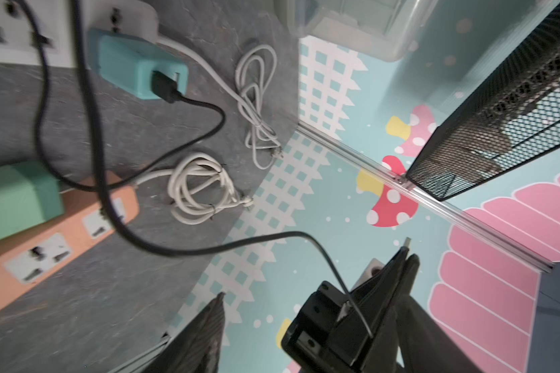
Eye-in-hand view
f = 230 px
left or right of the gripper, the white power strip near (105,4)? Left.
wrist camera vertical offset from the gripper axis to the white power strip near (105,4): Up 12 cm.
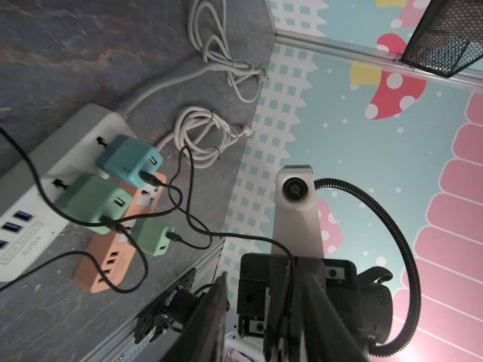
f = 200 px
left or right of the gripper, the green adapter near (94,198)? Left.
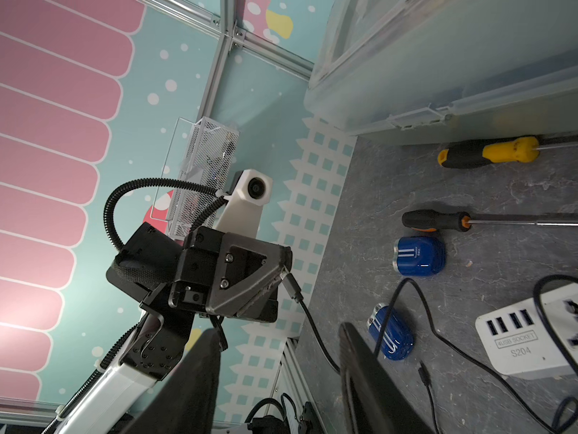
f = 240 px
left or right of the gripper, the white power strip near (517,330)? Right.
